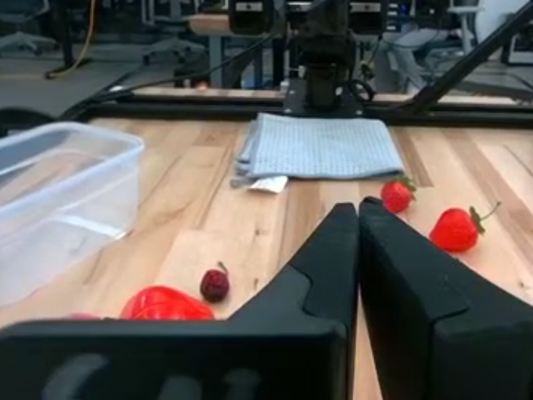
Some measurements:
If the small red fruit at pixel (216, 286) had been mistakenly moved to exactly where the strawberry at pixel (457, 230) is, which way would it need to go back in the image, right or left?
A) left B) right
A
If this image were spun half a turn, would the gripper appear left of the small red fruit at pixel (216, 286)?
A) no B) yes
B
